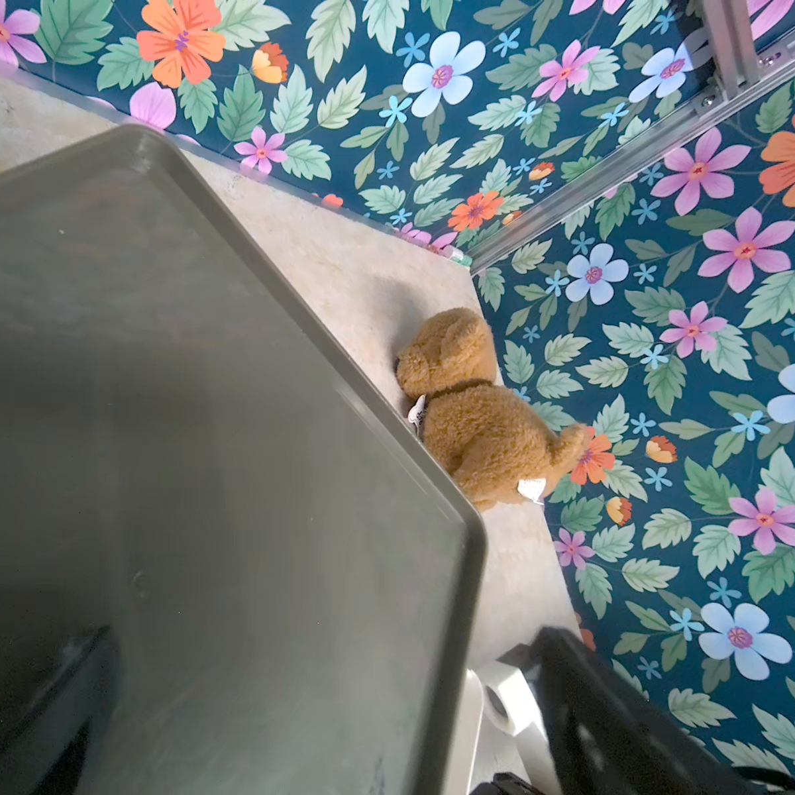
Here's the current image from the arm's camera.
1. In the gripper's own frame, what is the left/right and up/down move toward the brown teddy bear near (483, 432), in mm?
161 to the right, then 154 down
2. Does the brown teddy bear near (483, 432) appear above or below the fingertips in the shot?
above
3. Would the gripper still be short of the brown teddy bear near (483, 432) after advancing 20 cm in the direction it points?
yes
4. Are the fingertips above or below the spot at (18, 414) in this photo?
below
